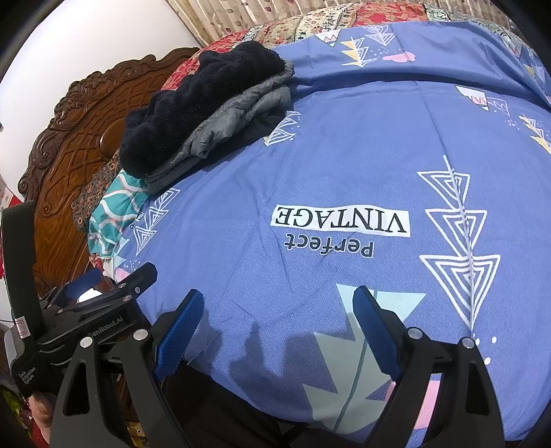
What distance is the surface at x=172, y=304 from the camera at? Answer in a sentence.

From the lens, the surface at x=172, y=304 is about 28.6 cm away.

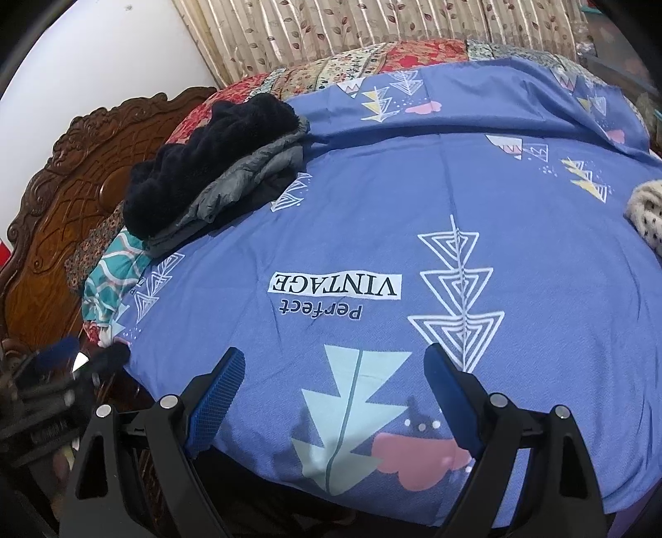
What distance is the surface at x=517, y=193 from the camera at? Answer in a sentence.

From the lens, the surface at x=517, y=193 is about 29.4 cm away.

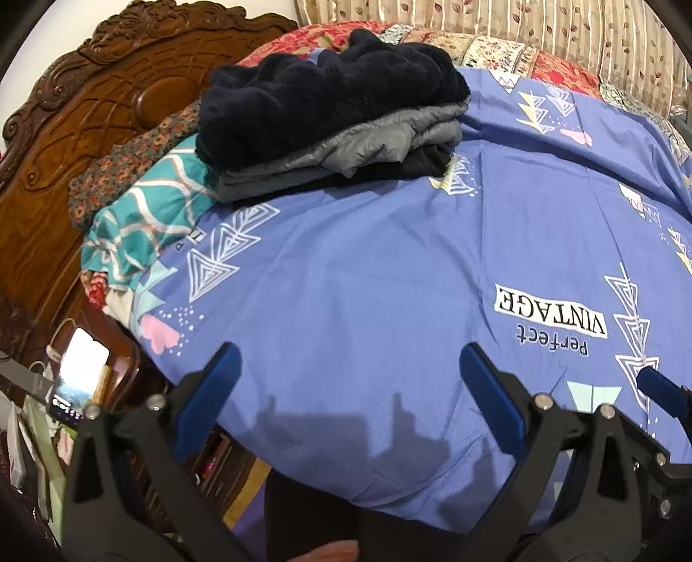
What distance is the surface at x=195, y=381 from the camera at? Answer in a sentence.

From the lens, the surface at x=195, y=381 is about 7.7 cm away.

